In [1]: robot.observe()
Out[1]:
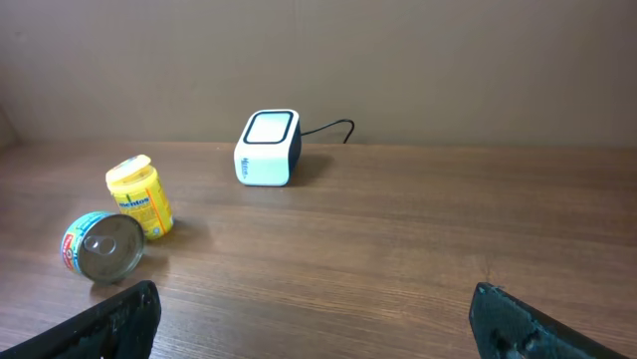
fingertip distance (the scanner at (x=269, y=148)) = 0.42 meters
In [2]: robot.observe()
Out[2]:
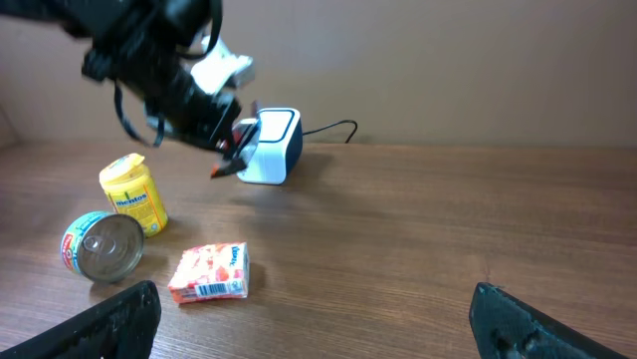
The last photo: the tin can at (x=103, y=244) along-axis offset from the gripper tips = 0.20 meters
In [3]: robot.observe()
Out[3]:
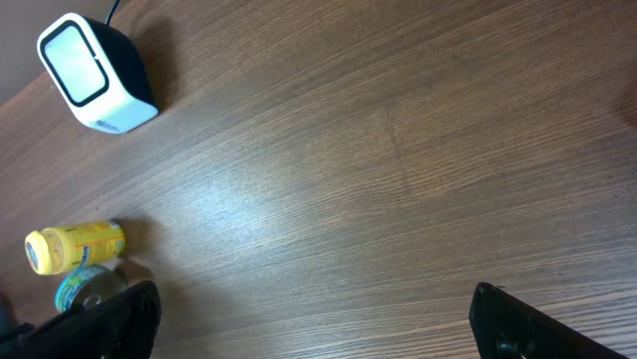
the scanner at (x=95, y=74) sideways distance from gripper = left by 0.26 meters
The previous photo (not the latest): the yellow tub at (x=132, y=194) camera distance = 0.39 meters
